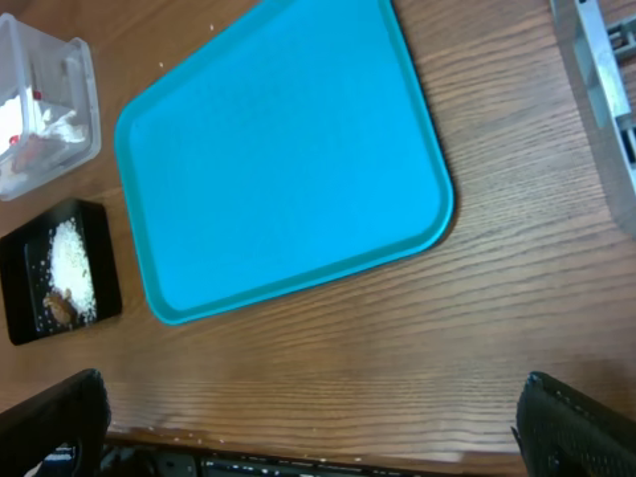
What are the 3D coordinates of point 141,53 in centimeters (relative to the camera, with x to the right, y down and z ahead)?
(-24.5, -25.6, 58.6)

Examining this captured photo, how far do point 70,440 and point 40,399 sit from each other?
1.1 centimetres

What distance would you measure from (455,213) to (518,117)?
9.1cm

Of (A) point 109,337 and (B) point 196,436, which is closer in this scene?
(B) point 196,436

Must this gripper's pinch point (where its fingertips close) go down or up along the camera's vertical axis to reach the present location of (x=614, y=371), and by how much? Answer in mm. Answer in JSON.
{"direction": "down", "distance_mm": 62}

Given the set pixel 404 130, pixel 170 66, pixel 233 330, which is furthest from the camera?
pixel 170 66

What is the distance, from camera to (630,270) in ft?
1.003

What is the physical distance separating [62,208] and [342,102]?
467 mm

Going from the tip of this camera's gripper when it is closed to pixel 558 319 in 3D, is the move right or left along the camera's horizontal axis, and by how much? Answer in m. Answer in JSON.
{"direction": "right", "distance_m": 0.186}

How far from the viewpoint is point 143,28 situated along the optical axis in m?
0.584

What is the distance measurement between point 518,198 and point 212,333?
0.369 m

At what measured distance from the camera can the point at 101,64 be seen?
2.079 ft

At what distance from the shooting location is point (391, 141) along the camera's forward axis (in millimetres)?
398

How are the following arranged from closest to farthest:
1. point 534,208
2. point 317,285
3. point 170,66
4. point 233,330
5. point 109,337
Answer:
point 534,208 → point 317,285 → point 233,330 → point 170,66 → point 109,337

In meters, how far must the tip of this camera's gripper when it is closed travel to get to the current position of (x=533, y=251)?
0.299

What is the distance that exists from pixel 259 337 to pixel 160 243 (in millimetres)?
195

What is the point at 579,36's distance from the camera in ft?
0.826

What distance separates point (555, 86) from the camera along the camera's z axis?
0.329 m

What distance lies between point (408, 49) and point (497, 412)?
0.324 meters

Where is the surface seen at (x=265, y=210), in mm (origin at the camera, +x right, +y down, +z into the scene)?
(-58, -31, 474)

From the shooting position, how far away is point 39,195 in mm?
731

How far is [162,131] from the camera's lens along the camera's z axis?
562 millimetres

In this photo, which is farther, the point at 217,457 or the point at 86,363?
the point at 86,363

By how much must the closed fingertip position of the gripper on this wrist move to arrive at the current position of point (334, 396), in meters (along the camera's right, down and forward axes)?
(0.018, 0.125, 0.339)

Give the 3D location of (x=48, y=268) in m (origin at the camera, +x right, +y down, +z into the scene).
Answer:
(-0.454, 0.050, 0.713)

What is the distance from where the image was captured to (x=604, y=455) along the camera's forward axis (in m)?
0.069

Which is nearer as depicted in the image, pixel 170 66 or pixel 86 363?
pixel 170 66
